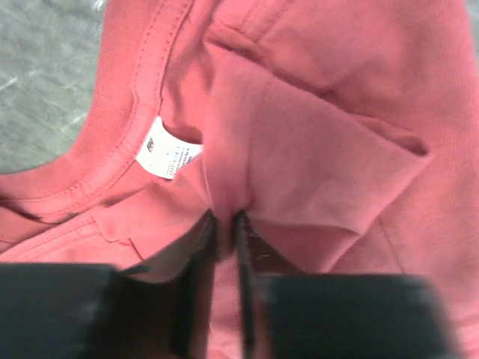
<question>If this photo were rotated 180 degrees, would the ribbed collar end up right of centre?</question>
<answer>yes</answer>
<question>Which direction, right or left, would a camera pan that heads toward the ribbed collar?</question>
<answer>left</answer>
